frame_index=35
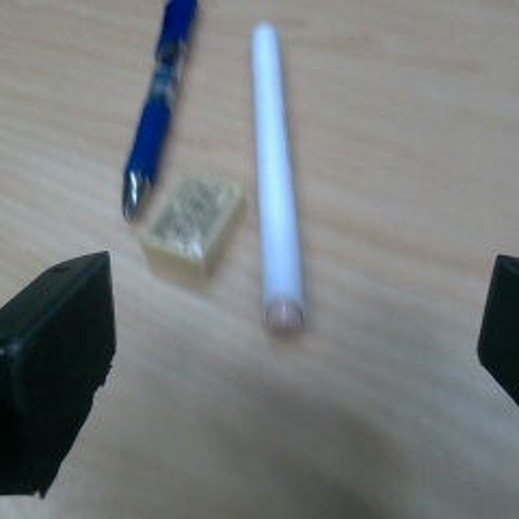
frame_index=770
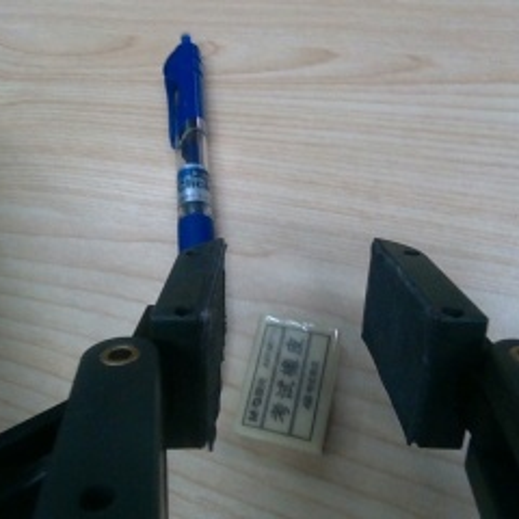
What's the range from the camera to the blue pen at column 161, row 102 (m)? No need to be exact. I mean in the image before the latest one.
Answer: 0.19 m
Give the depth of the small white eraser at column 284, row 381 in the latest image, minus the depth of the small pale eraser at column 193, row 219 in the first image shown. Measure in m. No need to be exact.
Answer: -0.03 m
